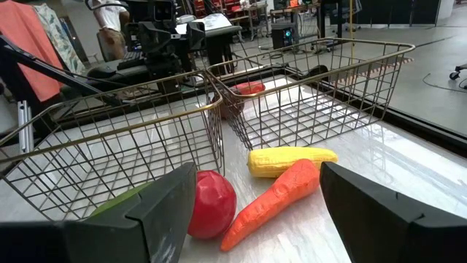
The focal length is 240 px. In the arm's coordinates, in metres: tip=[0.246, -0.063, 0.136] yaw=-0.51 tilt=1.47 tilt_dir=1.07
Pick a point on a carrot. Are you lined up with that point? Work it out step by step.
Carrot: pixel (273, 201)
Spot straight below the gripper: below the picture
Error right in the picture ≈ 0.011 m
Error up in the picture ≈ 0.109 m
Picture right, in the arm's axes = (cos(yaw), sin(yaw)) = (cos(-0.51), sin(-0.51)) = (0.873, -0.488)
Picture up, in the arm's axes = (-sin(yaw), cos(yaw)) = (0.488, 0.873)
Move = error right · picture right + error up · picture up = 0.011 · (0.873, -0.488) + 0.109 · (0.488, 0.873) = (0.063, 0.090) m
New position = tip + move = (0.246, -0.063) + (0.063, 0.090) = (0.309, 0.027) m
Distance to move = √(0.063² + 0.090²) = 0.110 m
Lined up (within 0.02 m)? 0.110 ≥ 0.02, so no
